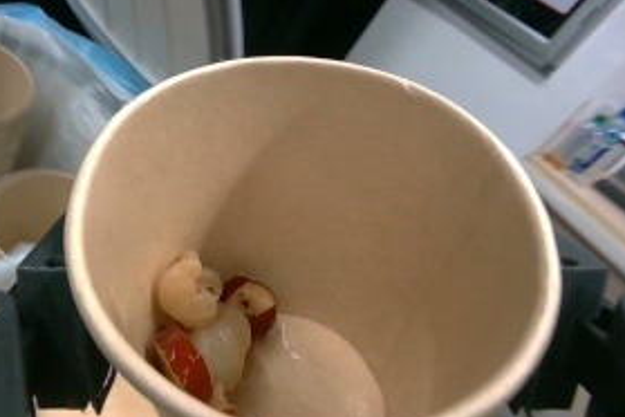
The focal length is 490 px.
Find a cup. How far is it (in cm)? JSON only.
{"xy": [301, 167], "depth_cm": 12.0}
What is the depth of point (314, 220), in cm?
13.1
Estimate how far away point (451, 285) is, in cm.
9.2
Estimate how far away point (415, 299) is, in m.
0.107
